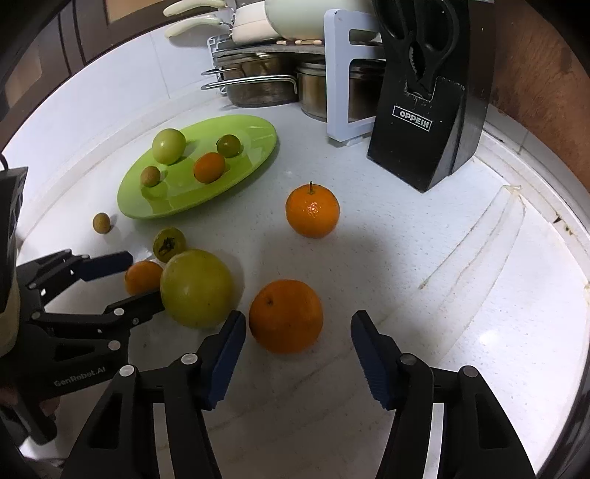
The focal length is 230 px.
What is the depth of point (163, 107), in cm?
37.9
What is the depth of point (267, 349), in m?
0.116
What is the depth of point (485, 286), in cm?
14.2
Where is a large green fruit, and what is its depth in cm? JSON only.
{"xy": [196, 287], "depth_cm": 11.5}
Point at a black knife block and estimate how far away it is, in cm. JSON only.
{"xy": [423, 129], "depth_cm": 16.0}
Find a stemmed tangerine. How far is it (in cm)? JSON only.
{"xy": [312, 211], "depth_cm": 15.7}
